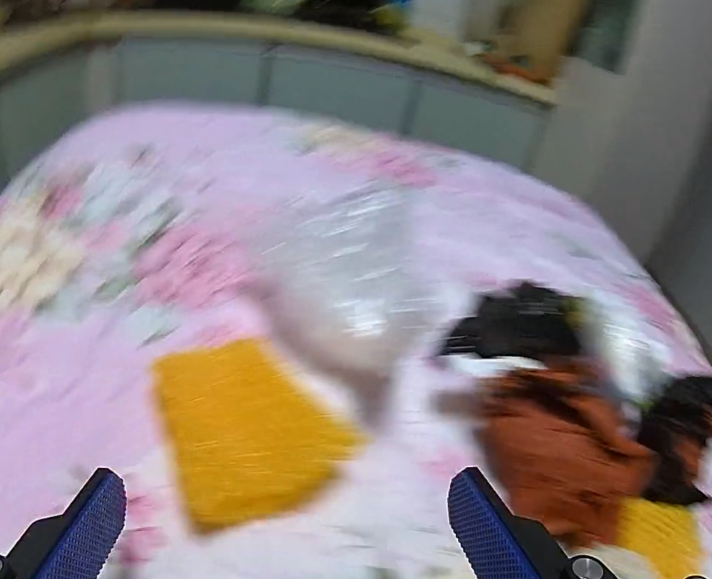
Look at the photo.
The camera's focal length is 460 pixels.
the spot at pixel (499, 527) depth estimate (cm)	8.2
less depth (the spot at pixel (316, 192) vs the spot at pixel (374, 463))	spot at pixel (374, 463)
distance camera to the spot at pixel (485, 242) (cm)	38.7
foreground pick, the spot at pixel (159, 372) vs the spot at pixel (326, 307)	spot at pixel (159, 372)
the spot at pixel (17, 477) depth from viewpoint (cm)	13.2
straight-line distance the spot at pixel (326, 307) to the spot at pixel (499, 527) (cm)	19.3
